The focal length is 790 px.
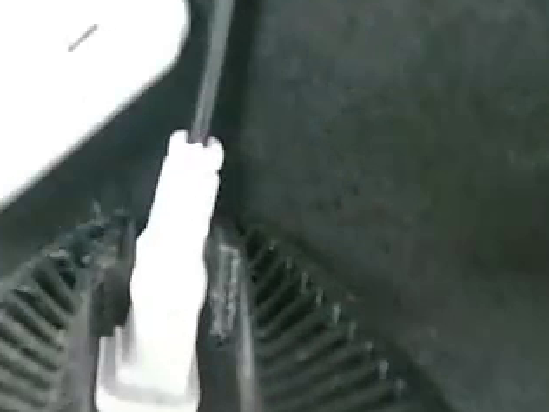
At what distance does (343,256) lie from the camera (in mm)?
123

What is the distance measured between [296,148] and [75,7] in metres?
0.039

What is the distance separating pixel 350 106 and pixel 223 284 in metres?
0.031

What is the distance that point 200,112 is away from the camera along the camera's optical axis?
0.108 m

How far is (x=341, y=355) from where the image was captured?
99 millimetres

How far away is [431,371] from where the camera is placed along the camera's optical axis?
0.134 metres

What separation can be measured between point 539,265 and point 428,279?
1.6 cm

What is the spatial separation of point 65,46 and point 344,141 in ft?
0.139

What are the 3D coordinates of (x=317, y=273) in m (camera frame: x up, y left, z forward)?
(-0.009, -0.006, 0.111)

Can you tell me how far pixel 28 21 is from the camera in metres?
0.092

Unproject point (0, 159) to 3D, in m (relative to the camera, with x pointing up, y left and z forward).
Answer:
(0.006, 0.035, 0.099)

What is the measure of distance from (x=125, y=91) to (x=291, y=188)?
3.2 centimetres

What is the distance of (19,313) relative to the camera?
100mm

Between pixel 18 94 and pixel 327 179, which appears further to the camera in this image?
pixel 327 179

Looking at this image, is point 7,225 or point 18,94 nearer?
point 18,94

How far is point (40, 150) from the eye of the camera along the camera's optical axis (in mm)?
99

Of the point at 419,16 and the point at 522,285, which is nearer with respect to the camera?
the point at 419,16

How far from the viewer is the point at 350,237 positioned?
121 mm

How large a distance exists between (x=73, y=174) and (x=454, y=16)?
0.193ft

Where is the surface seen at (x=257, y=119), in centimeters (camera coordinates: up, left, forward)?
(1.2, 0.2, 11.2)

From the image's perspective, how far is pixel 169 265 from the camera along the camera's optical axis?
0.112 m
